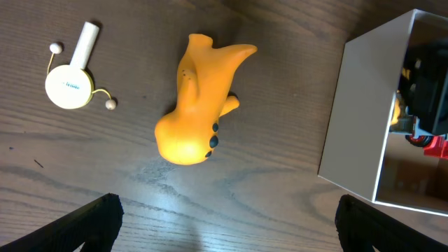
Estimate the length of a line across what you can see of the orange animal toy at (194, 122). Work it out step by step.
Actual size: about 12.9 cm
Edge pixels: (179, 164), (222, 48)
Apparent size = sqrt((222 - 179)^2 + (164 - 48)^2) = 124 px
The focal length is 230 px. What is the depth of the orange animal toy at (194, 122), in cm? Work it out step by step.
Distance = focal length * actual size / apparent size = 230 * 12.9 / 124 = 23.9 cm
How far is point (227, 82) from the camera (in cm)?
23.7
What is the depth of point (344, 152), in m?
0.26
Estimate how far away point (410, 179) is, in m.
0.33
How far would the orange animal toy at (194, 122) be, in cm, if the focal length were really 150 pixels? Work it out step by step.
Distance = focal length * actual size / apparent size = 150 * 12.9 / 124 = 15.6 cm
